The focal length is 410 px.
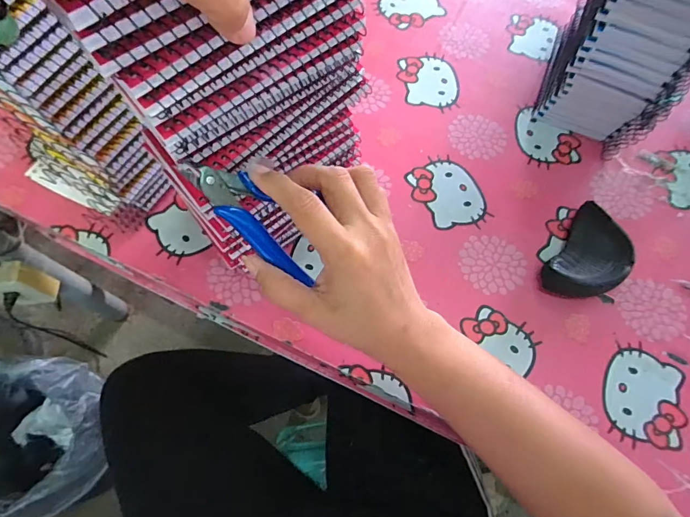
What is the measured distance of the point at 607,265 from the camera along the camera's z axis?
1.247 ft

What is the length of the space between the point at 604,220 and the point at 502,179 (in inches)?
4.37

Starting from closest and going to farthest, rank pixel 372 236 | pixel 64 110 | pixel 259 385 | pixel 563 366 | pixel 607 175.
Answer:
pixel 372 236 < pixel 64 110 < pixel 563 366 < pixel 607 175 < pixel 259 385

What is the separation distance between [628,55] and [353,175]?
12.10 inches

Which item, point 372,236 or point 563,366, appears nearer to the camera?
point 372,236

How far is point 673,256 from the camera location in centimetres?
39.9

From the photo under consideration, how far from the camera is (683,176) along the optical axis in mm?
433

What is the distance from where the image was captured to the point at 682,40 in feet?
1.051

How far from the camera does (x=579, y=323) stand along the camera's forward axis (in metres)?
0.373

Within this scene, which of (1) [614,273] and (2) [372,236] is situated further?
(1) [614,273]

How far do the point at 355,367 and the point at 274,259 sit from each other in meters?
0.159

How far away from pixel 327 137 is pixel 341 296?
0.463ft

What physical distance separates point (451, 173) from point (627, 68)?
18.9 centimetres

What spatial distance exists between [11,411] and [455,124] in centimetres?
112.9

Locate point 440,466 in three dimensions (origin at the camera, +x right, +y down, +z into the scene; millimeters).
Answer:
(101, 219, 422)

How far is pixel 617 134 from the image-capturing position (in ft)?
1.414

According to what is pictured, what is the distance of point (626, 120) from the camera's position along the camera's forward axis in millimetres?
412

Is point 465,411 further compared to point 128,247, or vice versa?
point 128,247

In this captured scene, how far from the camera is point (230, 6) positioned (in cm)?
16.2

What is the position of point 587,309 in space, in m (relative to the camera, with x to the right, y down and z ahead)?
(0.235, 0.049, 0.377)

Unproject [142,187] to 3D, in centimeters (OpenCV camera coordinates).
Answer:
(-18.9, -6.7, 40.1)

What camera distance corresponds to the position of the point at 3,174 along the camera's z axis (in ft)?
1.496

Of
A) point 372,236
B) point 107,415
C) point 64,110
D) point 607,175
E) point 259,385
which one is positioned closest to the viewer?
point 372,236
